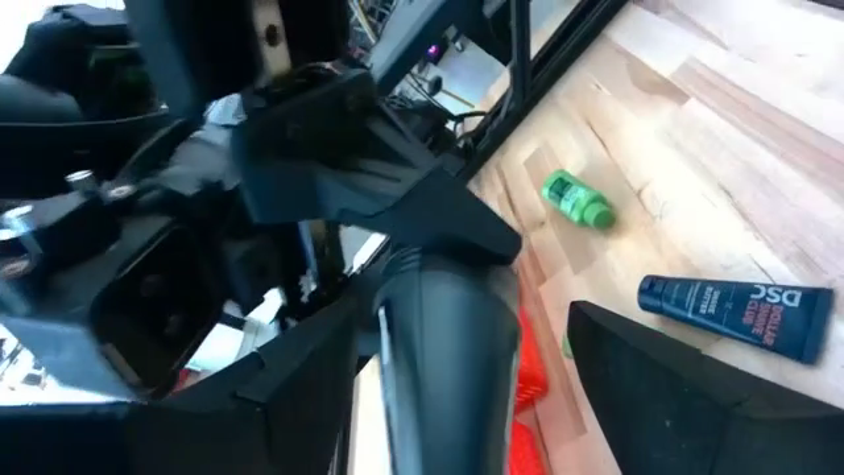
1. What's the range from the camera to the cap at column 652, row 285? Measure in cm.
31.3cm or so.
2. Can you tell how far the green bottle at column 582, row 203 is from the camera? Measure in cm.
Estimated at 41.0cm.
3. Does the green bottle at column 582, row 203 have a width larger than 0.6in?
Yes
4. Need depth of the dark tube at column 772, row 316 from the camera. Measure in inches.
Estimated at 10.0in.
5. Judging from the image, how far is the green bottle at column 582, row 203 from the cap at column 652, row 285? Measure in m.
0.120m or so.
